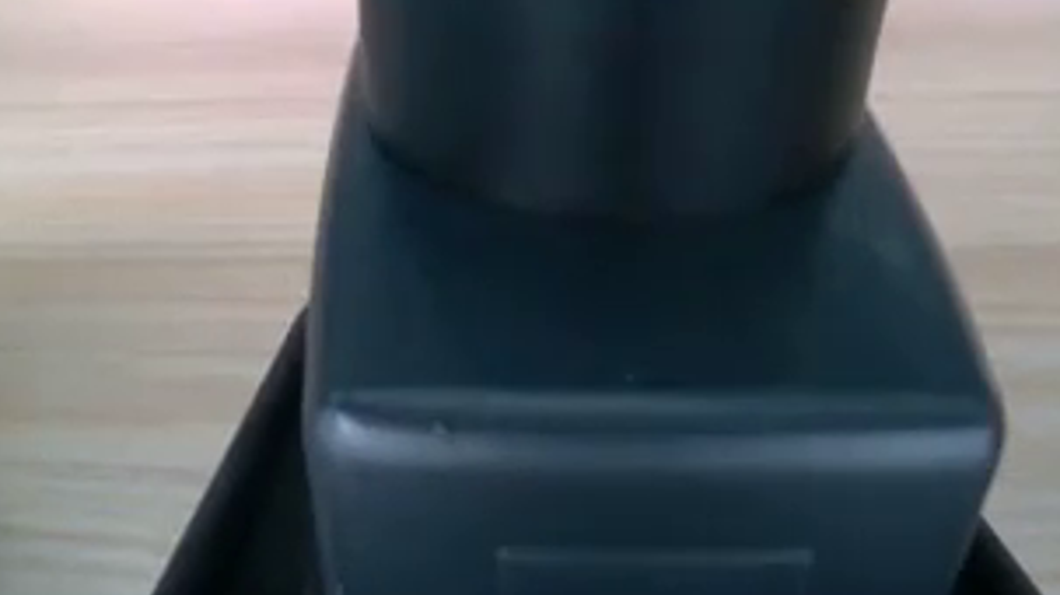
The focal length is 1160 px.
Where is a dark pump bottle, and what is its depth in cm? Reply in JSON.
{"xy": [659, 414], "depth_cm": 5.7}
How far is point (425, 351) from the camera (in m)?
0.060
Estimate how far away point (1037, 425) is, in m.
0.194
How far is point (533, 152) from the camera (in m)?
0.065
